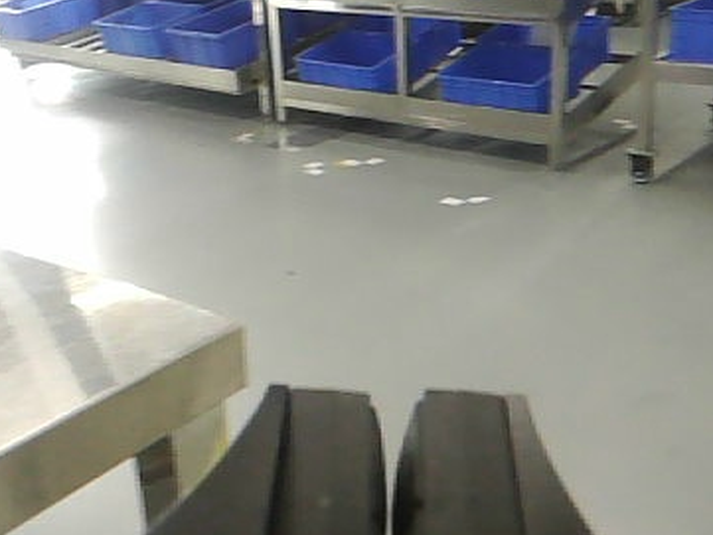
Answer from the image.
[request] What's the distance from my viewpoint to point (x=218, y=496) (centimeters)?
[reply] I'd say 9.7 cm.
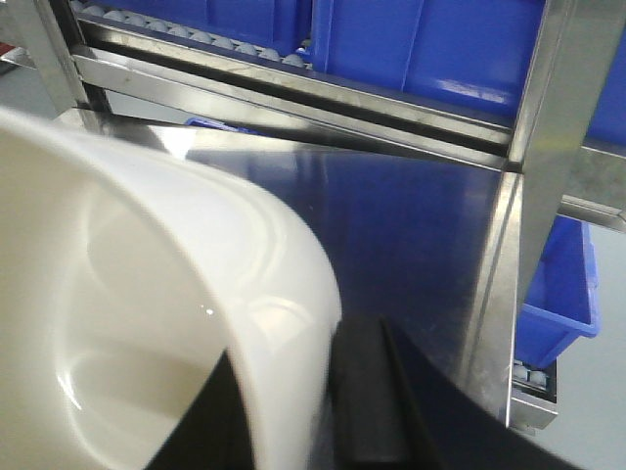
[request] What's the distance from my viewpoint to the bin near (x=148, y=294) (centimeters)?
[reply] I'd say 17.4 cm.
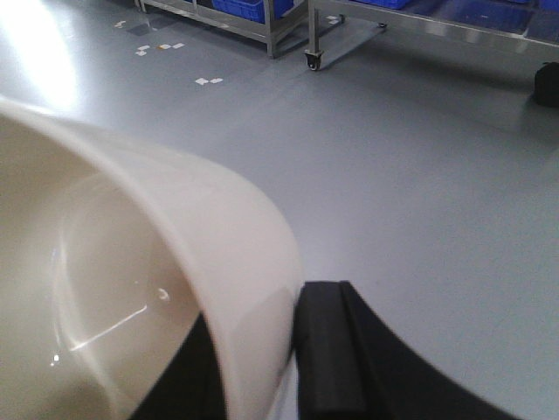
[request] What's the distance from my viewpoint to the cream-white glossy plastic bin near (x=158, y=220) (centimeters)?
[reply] I'd say 11.5 cm.
